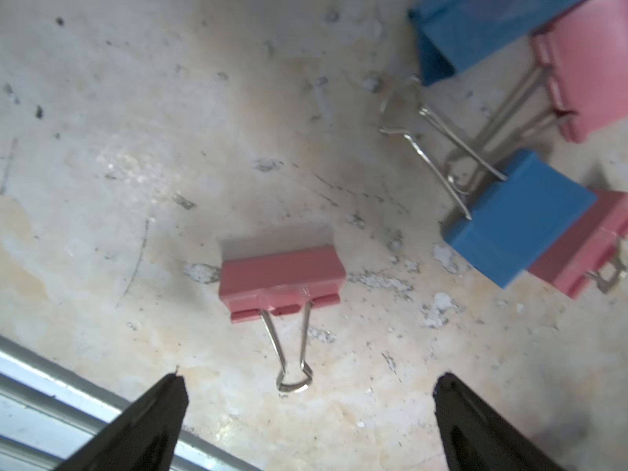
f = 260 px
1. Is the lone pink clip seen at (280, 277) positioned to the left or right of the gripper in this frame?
left
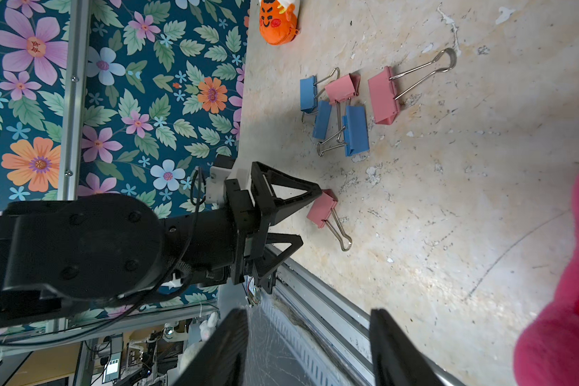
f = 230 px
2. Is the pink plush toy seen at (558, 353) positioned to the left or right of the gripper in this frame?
right
